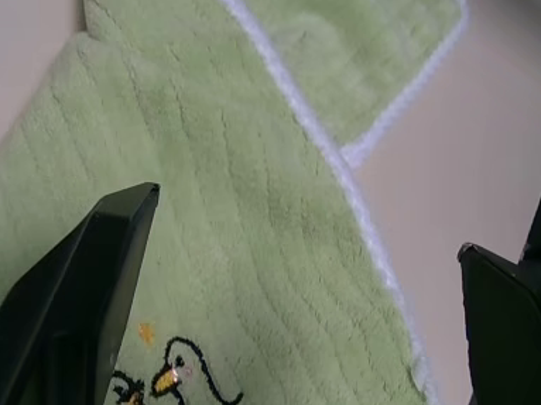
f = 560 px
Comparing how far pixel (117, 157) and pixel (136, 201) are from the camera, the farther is pixel (117, 157).
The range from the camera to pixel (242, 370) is 7.4 inches.
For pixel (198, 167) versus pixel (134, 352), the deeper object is pixel (198, 167).
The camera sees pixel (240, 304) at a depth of 7.7 inches.
